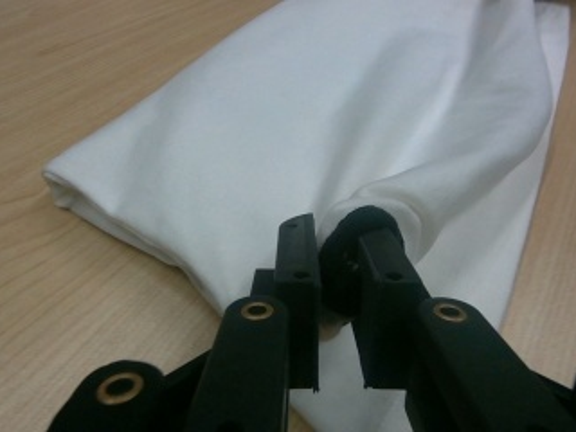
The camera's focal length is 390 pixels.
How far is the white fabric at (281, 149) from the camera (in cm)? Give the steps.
Actual span ≈ 21.3 cm
Edges: (85, 139), (541, 163)
Apparent span = √((541 - 85)² + (163 - 139)²) = 457 px
Distance from the camera = focal length · actual span / apparent span = 390 · 21.3 / 457 = 18.2 cm
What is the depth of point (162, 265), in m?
0.143
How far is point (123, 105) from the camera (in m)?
0.213
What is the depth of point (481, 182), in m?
0.153
